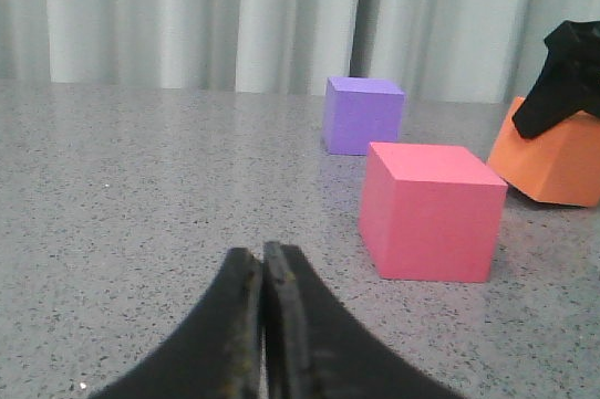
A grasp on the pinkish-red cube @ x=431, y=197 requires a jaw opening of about 8.1cm.
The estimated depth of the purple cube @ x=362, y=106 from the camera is 47.9cm.
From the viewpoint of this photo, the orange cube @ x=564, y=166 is 39.1cm away.
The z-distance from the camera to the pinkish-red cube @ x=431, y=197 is 28.6cm.
